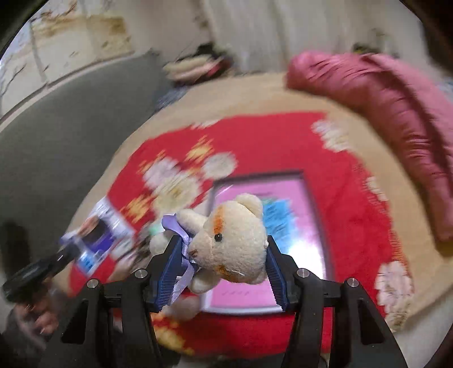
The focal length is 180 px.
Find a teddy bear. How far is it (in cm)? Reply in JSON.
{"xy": [228, 244], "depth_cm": 10.0}
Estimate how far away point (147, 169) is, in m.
0.628
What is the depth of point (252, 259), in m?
0.096
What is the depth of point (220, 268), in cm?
10.0
